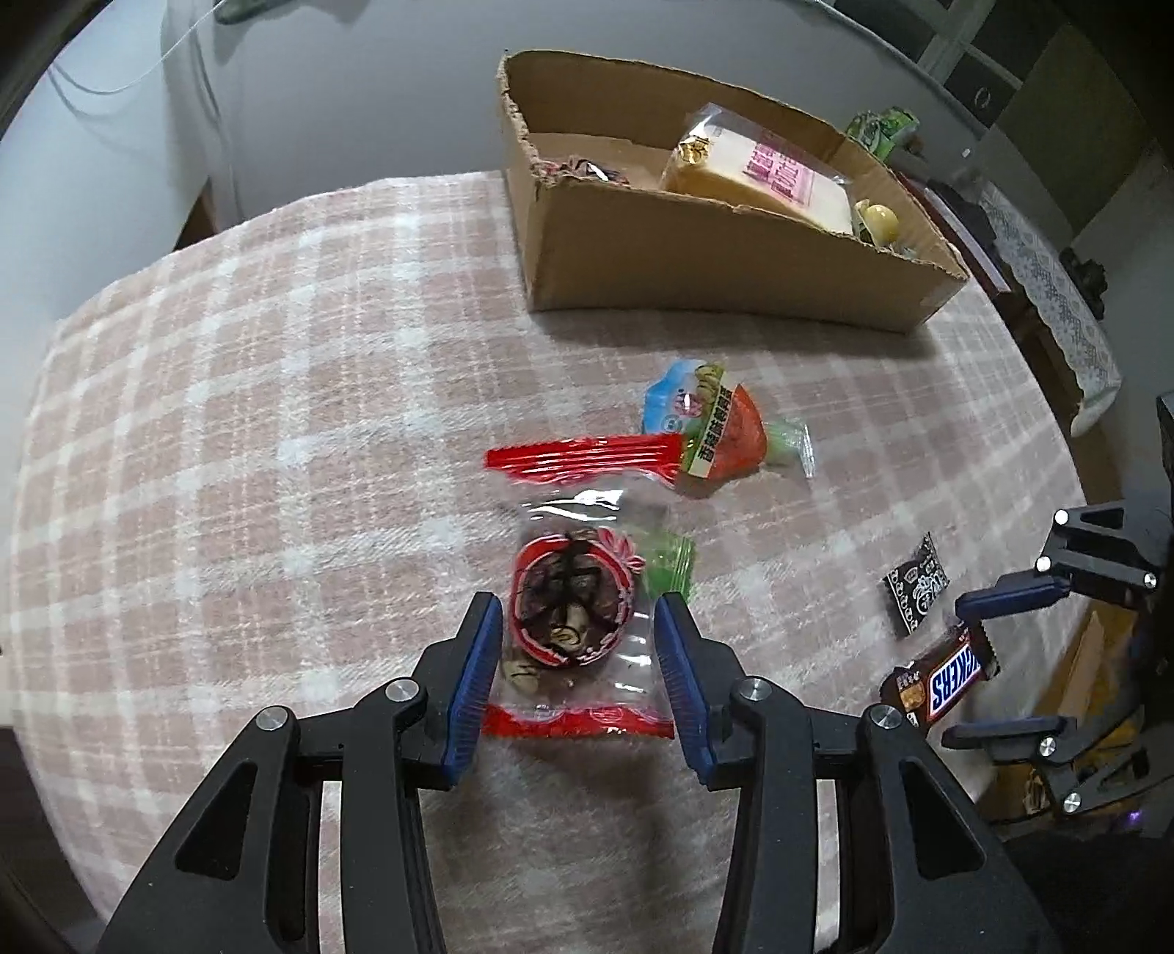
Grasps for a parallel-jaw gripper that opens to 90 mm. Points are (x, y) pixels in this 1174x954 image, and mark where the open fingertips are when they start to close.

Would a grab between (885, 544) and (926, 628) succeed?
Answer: Yes

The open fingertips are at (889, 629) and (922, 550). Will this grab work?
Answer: No

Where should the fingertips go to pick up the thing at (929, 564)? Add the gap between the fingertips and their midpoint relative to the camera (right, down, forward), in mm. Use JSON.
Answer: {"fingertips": [[897, 534], [933, 625]], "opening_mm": 48, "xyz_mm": [152, 41, 158]}

